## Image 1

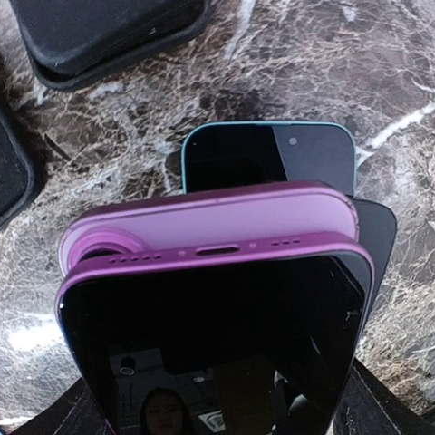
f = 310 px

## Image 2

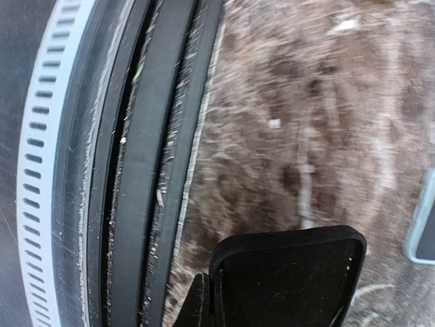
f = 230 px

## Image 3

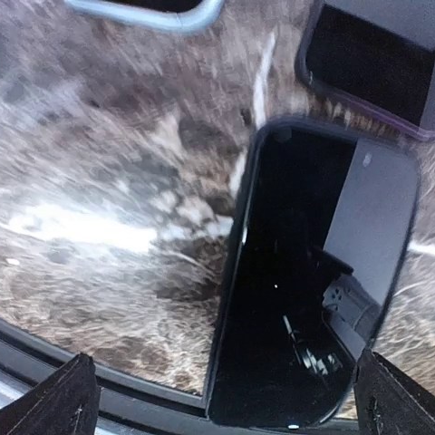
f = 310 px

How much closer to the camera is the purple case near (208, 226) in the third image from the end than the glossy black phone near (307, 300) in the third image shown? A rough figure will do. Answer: 0.06 m.
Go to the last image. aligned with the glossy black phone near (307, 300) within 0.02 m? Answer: Nope.
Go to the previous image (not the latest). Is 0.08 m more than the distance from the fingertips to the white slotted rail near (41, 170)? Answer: Nope.
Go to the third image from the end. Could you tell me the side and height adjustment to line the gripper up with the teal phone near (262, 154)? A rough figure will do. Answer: 0.01 m to the right and 0.06 m up.
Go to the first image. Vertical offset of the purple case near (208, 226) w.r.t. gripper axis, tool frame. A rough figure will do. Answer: 0.06 m up.
